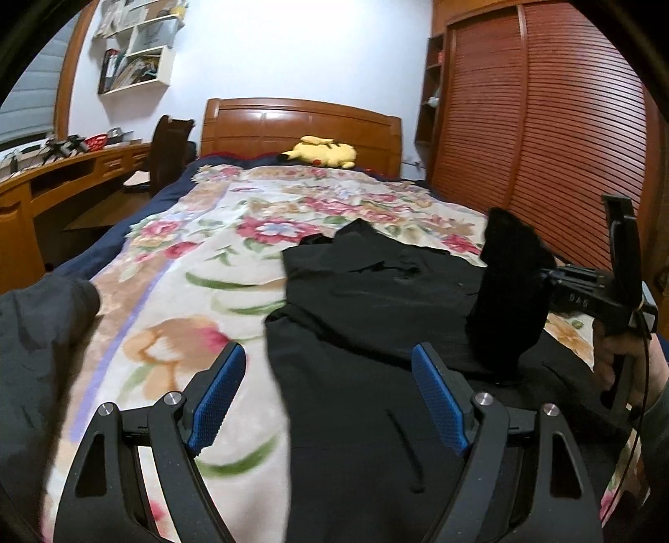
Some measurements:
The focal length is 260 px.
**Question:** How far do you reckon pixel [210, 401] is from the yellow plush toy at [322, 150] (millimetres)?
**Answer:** About 1566 millimetres.

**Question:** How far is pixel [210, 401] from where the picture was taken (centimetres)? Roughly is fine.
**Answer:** About 7 centimetres.

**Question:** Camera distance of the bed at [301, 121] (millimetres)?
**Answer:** About 1464 millimetres.

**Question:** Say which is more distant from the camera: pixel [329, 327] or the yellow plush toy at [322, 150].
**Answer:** The yellow plush toy at [322, 150].

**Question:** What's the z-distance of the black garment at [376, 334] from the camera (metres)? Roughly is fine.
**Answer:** About 0.30 metres.

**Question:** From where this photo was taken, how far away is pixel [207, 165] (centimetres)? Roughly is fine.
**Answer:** About 122 centimetres.

